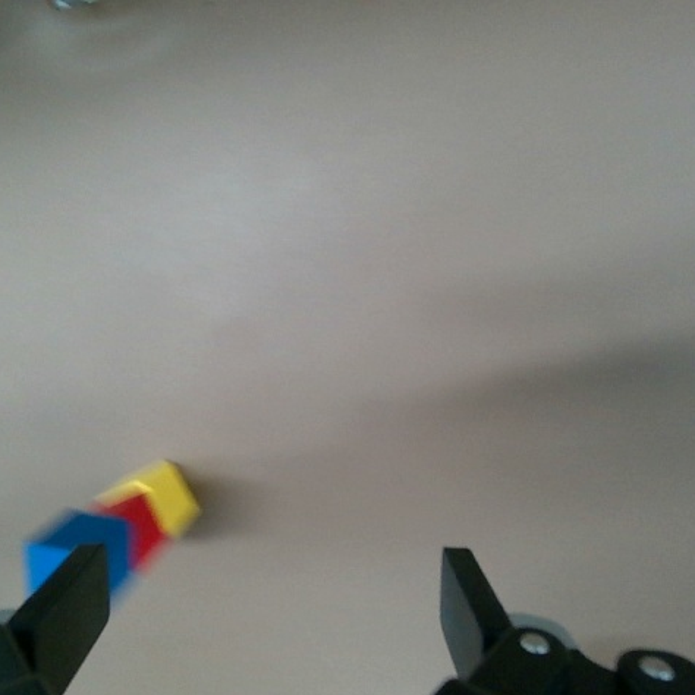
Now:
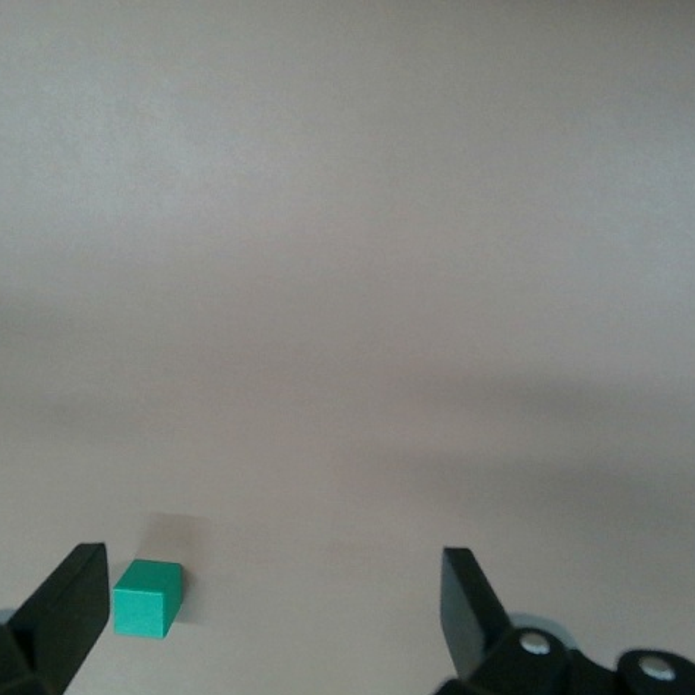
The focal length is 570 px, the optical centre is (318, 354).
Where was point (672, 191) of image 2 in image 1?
out of view
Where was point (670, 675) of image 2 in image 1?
on the gripper
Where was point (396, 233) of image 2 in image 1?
out of view
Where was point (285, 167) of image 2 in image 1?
[651, 207]
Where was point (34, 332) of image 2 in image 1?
[393, 483]
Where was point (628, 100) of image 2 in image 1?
out of view
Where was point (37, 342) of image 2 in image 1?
[399, 493]
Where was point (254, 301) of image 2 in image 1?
[652, 372]
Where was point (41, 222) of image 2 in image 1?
[371, 364]
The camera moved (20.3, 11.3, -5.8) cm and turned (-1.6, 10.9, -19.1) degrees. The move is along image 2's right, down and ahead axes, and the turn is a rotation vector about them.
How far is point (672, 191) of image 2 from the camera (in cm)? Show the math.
Match in image 1: out of view, so can't triangulate
Depth by eye ≈ 46.0 cm
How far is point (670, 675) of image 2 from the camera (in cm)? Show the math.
Match in image 1: it moves with the camera, so can't triangulate
Depth by eye ≈ 9.3 cm
